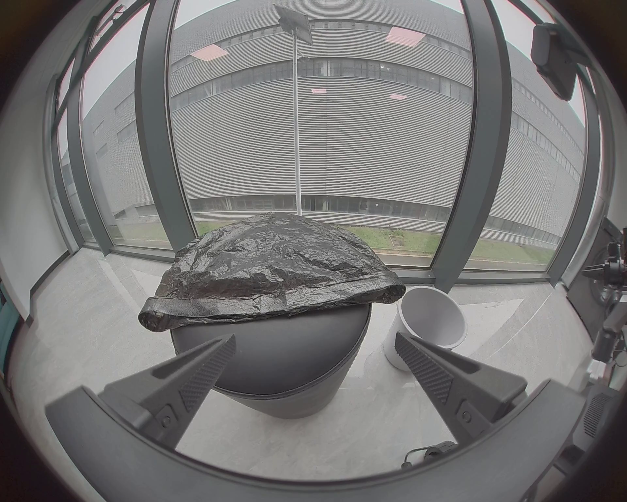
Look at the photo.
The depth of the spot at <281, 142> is 609 mm.
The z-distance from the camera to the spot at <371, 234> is 809 mm.
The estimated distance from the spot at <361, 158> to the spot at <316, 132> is 209 mm.
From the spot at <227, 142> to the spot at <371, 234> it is 794 mm.
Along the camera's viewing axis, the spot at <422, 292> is 499 mm out.
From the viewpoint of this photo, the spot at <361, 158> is 620 mm away.
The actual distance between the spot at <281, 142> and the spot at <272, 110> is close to 139 mm.
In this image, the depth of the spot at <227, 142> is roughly 612 mm.
